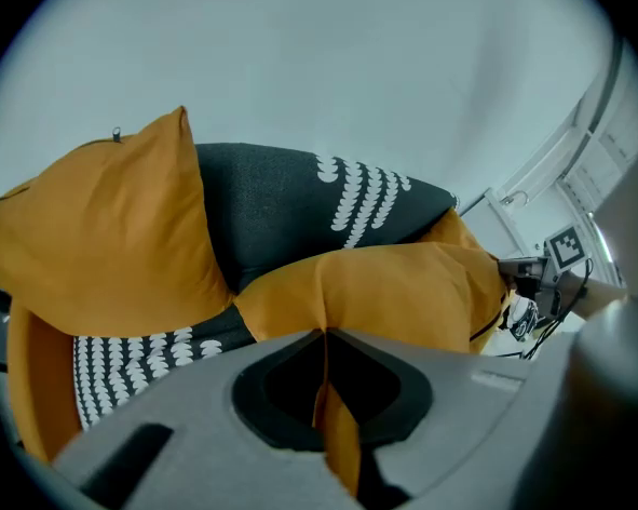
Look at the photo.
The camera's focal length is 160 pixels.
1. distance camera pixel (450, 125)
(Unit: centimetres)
~30.2 centimetres
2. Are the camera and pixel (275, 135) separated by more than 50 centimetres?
no
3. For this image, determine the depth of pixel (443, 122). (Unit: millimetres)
~292 millimetres
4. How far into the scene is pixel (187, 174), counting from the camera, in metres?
~0.123 metres
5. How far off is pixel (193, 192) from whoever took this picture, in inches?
~5.5 inches
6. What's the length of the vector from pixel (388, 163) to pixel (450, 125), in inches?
~8.9 inches
